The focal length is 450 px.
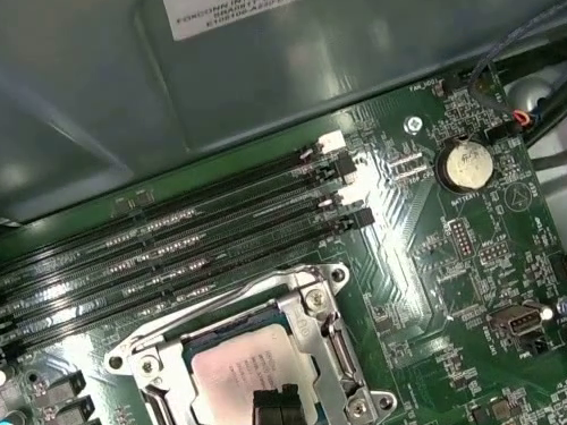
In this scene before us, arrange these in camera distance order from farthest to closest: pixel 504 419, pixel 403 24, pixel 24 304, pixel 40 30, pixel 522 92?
1. pixel 522 92
2. pixel 504 419
3. pixel 24 304
4. pixel 403 24
5. pixel 40 30

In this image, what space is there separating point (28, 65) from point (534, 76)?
0.724 ft

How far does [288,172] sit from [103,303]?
0.088 meters

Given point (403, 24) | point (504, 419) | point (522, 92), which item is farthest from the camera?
point (522, 92)

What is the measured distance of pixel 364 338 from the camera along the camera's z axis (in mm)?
184

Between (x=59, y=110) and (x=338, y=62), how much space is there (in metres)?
0.077

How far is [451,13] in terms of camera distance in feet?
0.418

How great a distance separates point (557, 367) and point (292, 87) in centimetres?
16.4

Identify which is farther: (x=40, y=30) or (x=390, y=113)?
(x=390, y=113)

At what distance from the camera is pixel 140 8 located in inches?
2.56

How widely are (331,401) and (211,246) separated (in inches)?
3.01

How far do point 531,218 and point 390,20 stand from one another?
0.125 m

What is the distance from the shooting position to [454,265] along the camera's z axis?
0.628ft

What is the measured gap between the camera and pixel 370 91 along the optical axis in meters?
0.183

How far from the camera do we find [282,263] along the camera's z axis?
0.588 ft

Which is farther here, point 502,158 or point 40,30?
point 502,158

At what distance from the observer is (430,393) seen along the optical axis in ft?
0.611

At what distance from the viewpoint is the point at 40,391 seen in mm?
164

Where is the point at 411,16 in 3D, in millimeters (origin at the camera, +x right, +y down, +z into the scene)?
(32, -49, 116)

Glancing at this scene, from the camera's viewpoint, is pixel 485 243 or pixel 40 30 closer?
pixel 40 30

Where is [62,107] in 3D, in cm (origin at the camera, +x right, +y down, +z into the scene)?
(-4.5, -2.1, 8.9)

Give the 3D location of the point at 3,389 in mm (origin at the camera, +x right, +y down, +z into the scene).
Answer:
(-108, 68, 162)

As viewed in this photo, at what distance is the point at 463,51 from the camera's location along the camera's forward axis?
18.1cm
